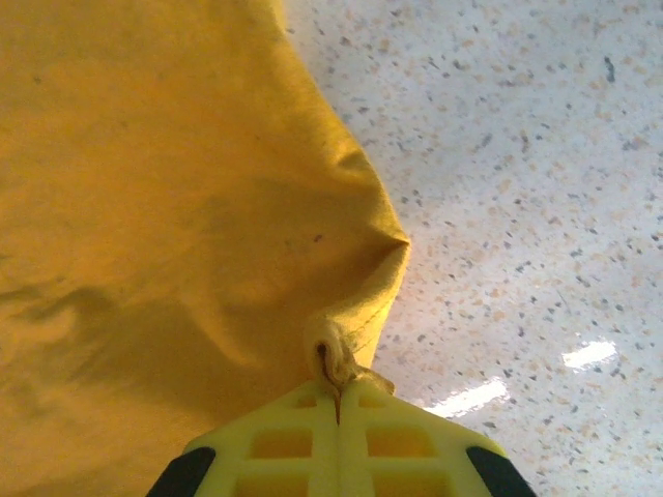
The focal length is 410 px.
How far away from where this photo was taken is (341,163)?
0.474 feet

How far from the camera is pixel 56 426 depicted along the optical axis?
18.2cm

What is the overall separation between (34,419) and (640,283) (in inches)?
9.96

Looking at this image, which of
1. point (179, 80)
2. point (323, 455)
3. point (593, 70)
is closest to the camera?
point (323, 455)

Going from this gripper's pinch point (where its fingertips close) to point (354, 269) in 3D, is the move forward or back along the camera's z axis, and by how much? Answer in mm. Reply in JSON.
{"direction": "forward", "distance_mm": 59}

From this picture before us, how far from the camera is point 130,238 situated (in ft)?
0.555

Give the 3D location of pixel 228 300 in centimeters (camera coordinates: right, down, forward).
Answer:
(-4.3, 2.0, 16.5)

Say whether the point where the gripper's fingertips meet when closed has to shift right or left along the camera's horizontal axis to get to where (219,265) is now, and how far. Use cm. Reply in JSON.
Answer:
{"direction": "left", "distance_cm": 4.8}

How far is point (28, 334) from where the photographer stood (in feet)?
0.585

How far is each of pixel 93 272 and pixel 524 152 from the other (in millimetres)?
178

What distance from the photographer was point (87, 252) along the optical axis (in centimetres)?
17.2

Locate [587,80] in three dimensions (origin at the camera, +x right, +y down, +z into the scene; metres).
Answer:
(0.083, -0.056, 0.130)

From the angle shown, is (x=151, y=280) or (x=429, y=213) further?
(x=151, y=280)

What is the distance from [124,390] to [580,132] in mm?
206

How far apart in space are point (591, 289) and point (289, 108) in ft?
0.405

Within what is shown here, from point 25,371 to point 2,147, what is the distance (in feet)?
0.320

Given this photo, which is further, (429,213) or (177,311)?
(177,311)

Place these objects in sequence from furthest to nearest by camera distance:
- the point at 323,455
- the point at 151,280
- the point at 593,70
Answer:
1. the point at 151,280
2. the point at 593,70
3. the point at 323,455

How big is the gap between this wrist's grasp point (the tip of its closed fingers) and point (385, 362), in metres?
0.071

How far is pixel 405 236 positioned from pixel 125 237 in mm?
115

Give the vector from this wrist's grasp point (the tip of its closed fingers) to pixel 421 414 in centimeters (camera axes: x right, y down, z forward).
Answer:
(1.5, -0.5, -2.0)

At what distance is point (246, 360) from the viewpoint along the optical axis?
0.545 ft

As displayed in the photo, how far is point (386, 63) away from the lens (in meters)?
0.141

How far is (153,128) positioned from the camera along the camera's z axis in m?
0.158

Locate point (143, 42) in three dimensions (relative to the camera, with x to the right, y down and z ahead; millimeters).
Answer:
(-70, -78, 149)

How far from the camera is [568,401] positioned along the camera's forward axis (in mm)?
149

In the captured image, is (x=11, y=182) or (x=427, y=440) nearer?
(x=427, y=440)
